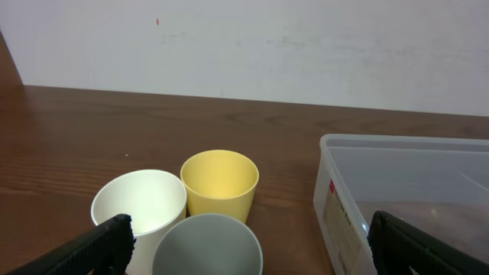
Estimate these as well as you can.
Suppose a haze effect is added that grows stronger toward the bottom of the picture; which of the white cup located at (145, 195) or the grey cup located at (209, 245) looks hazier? the grey cup
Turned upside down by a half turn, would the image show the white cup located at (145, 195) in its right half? yes
